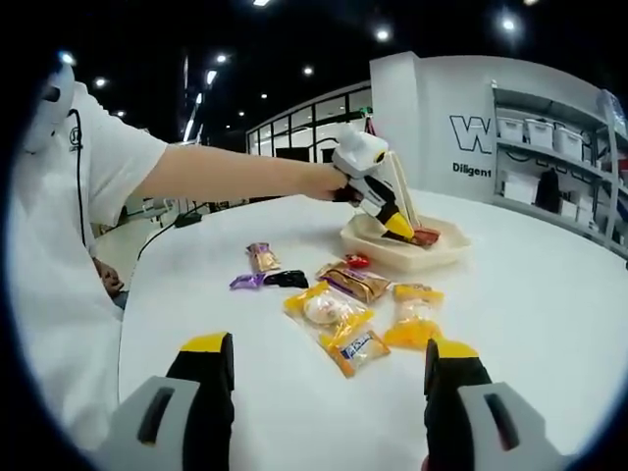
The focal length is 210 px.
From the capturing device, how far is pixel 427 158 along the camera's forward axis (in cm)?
230.0

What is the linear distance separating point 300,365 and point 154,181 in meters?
0.306

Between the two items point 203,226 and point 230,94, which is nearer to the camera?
point 203,226

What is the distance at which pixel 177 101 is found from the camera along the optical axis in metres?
0.573

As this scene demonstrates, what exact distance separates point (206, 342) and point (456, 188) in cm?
281.2

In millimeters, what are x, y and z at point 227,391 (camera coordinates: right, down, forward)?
(-42, 65, 66)

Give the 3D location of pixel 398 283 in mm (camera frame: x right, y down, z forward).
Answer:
(87, 46, 227)

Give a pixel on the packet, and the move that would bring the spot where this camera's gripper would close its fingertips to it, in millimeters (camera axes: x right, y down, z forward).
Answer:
(425, 235), offset (156, -67, 186)

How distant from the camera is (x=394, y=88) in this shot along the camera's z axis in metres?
2.059

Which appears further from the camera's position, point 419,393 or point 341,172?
point 341,172

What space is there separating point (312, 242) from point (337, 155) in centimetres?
15.2

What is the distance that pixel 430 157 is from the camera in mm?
2264

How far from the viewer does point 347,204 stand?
648 millimetres

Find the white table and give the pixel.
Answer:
(530, 294)

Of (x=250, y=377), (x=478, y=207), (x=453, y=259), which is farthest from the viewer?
(x=478, y=207)

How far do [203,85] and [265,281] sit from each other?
1.069 m

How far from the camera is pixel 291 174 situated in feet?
1.024

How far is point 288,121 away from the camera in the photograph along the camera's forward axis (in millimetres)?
3993

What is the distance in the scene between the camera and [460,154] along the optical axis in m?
1.988
